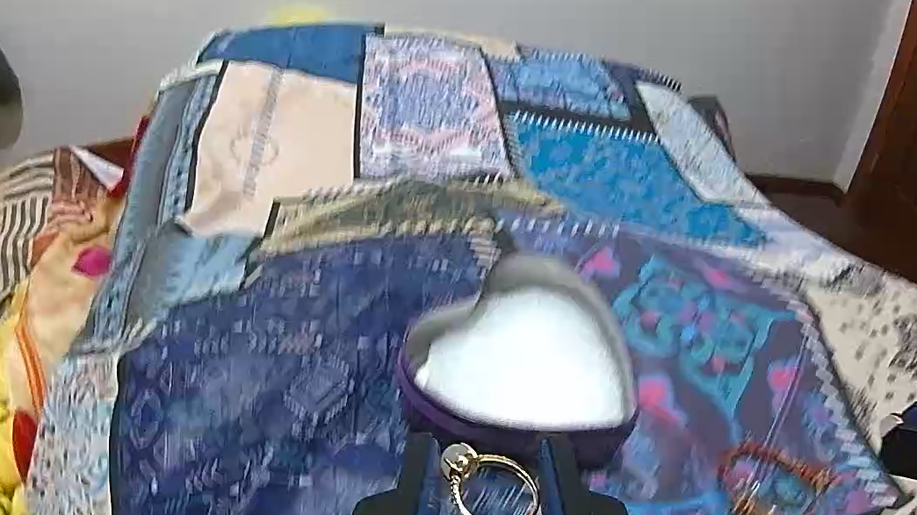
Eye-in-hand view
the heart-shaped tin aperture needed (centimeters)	9.8
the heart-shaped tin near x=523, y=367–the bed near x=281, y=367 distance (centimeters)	10.9
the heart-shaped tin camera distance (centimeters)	23.3
